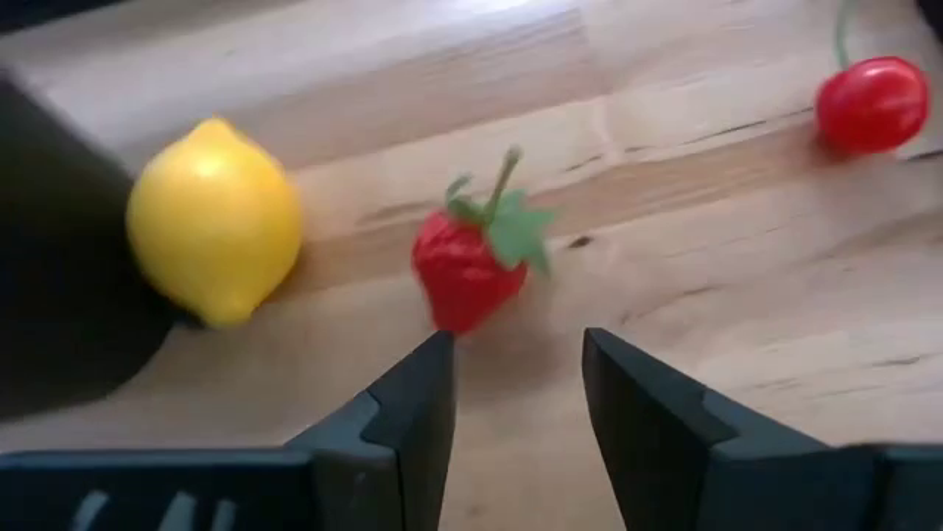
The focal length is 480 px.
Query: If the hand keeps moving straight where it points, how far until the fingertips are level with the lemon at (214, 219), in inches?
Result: 1.1 in
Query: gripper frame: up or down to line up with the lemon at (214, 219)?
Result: up
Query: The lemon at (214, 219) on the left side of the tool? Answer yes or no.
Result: yes
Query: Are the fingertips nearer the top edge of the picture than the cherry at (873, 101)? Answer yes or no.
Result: no
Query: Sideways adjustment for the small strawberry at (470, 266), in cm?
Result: left 1.3 cm
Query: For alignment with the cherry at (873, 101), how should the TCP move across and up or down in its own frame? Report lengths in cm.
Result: right 9.5 cm; up 5.3 cm
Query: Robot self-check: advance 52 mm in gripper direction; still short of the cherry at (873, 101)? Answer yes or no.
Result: no
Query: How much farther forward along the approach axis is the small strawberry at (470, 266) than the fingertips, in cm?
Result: 2.1 cm
